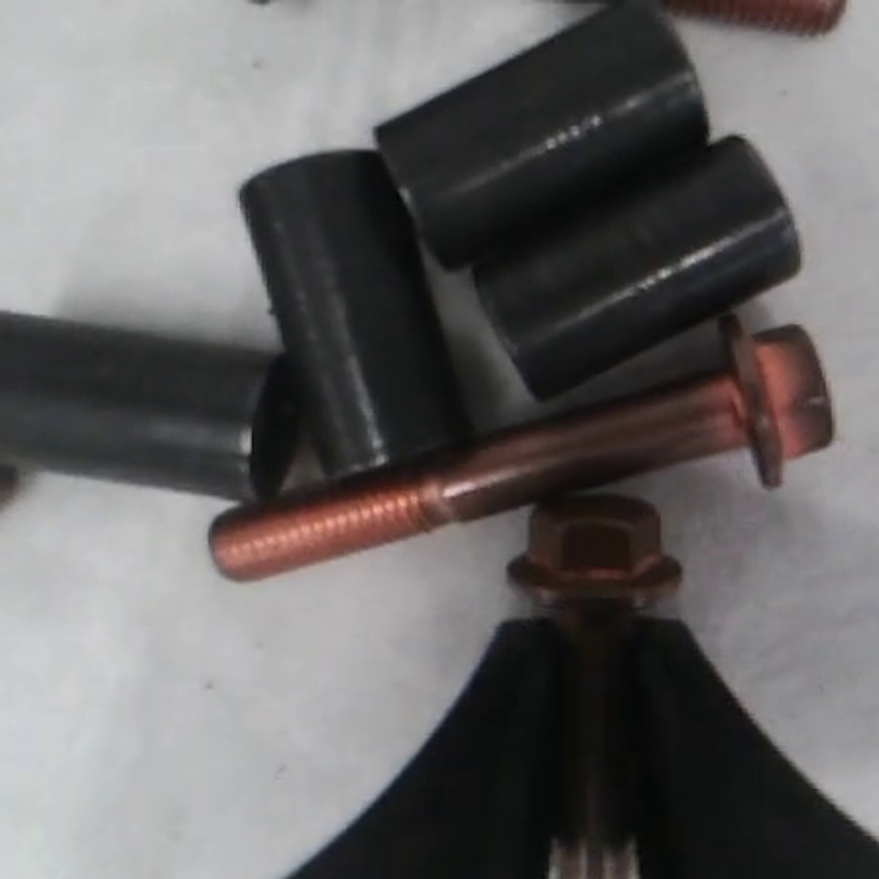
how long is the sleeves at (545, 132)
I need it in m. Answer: Around 0.034 m.
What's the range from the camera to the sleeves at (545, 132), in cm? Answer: Around 10.4 cm.
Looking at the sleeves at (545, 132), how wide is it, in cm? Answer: Around 1.7 cm.
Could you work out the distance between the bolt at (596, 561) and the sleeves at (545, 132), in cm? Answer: Around 4.7 cm.
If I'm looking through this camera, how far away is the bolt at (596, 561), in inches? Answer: Around 4.2 in.
